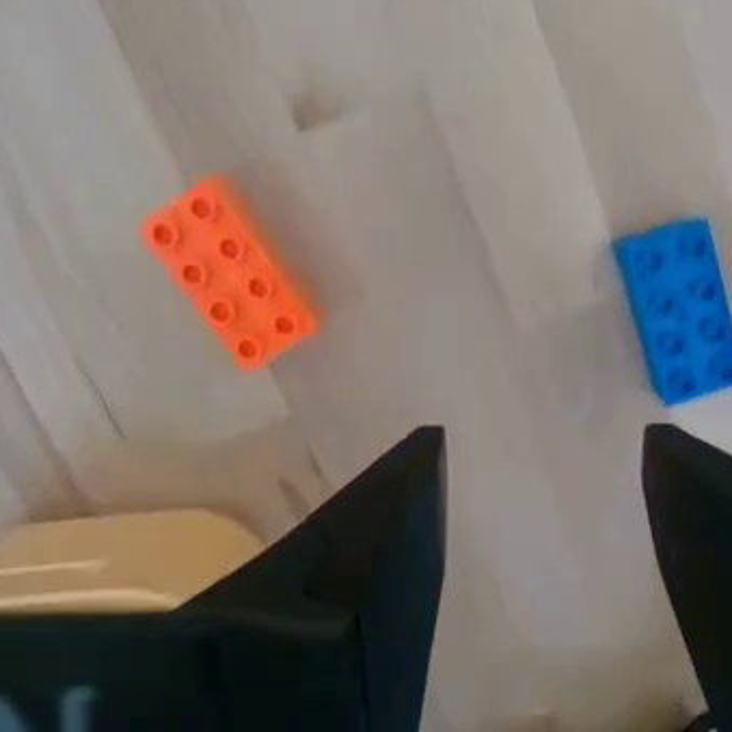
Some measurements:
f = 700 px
Is the small blue block near (670,264) more than 75 mm wide, edge to edge? Return a boolean.
Answer:
False
Tell me the distance from the camera to the small blue block near (670,264). Use millimetres.
Answer:
251
Measure the small blue block near (670,264) for me, longest side. Use millimetres.
Answer:
65
